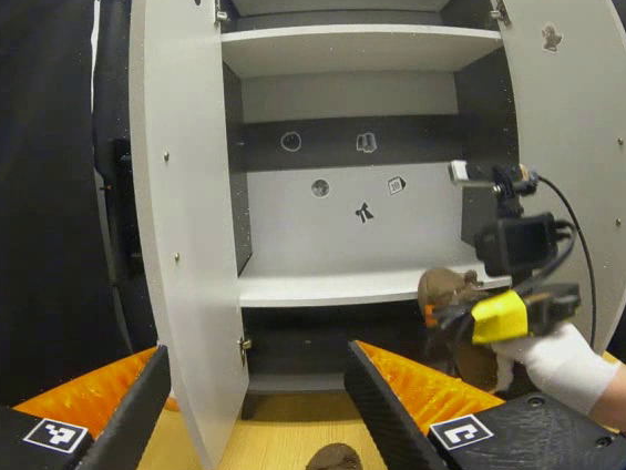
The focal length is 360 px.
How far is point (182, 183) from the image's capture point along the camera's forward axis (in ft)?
1.006

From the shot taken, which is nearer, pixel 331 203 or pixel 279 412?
pixel 279 412

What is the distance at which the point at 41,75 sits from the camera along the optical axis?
65.4cm

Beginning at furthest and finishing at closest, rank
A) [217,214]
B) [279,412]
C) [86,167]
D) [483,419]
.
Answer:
1. [86,167]
2. [279,412]
3. [217,214]
4. [483,419]

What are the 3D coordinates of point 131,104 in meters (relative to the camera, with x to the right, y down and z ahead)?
(-0.135, -0.110, 0.224)

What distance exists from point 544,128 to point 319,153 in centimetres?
47.3

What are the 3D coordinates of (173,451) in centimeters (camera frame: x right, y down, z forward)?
(-21.9, 44.4, 47.8)

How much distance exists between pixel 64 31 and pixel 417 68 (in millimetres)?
1002

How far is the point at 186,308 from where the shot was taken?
0.306m

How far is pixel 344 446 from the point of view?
1.614 ft

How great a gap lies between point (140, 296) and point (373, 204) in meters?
0.870

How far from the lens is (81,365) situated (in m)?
0.859

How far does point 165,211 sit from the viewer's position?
0.879 feet

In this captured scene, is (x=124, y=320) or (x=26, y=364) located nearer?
(x=26, y=364)

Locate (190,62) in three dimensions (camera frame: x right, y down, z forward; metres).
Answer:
(-0.126, -0.206, 0.315)

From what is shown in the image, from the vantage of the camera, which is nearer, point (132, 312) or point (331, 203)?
point (331, 203)

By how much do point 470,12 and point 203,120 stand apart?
1.906ft

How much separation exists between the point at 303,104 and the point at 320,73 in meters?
0.093

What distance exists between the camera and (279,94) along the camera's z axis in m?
0.717

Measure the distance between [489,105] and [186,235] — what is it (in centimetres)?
59.7

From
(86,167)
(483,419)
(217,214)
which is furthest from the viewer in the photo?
(86,167)

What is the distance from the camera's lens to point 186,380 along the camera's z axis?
0.290 metres

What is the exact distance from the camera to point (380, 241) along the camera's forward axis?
2.614 feet
